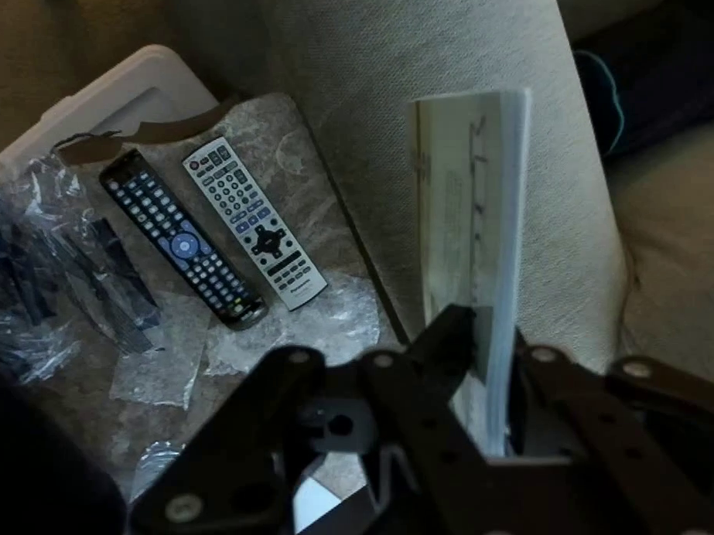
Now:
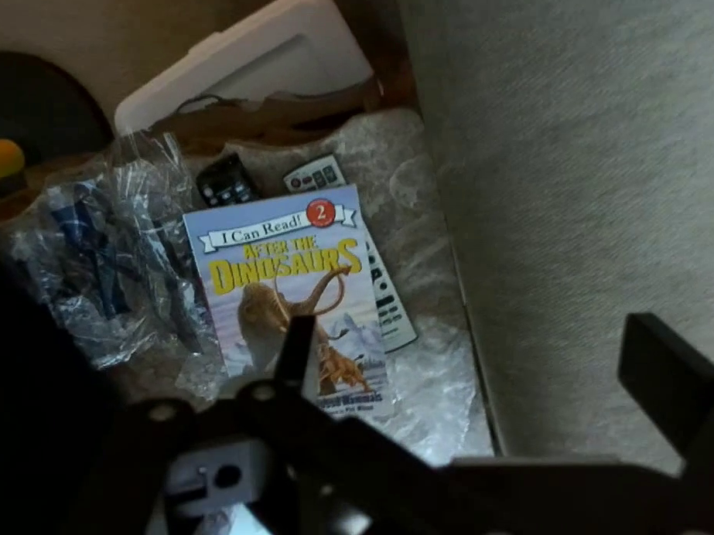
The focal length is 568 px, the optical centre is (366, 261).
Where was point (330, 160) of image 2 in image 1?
[222, 141]
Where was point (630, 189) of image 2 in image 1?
[463, 94]
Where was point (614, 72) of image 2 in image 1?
[431, 9]
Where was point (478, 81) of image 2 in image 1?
[337, 34]
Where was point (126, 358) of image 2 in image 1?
[50, 373]
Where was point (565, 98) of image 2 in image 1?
[403, 33]
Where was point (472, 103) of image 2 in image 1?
[336, 52]
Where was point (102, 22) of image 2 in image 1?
out of view
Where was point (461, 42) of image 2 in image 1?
[318, 6]
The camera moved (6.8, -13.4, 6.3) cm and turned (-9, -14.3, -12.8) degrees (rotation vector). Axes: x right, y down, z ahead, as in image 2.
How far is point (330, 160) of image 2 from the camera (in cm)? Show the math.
Match in image 1: (222, 141)
Lens distortion: small
Without the rotation = (222, 141) rotated by (9, 14.3, 12.8) degrees = (403, 34)
Parallax in y = 34 − 160 = -126 px
Pixels from centre = 34 − 261 = -227 px
Depth = (focal length × move down − pixels from centre × move ahead) / parallax = (568 × (-13.4) − (-227) × 6.3) / (-126) = (-7611.2 − (-1430.1)) / (-126) = -6181.1 / (-126) = 49.1 cm
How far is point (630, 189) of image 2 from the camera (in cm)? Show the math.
Match in image 1: (463, 94)
Lens distortion: small
Without the rotation = (463, 94) rotated by (9, 14.3, 12.8) degrees = (682, 19)
Parallax in y = 19 − 189 = -170 px
Pixels from centre = 19 − 261 = -242 px
Depth = (focal length × move down − pixels from centre × move ahead) / parallax = (568 × (-13.4) − (-242) × 6.3) / (-170) = (-7611.2 − (-1524.6)) / (-170) = -6086.6 / (-170) = 35.8 cm
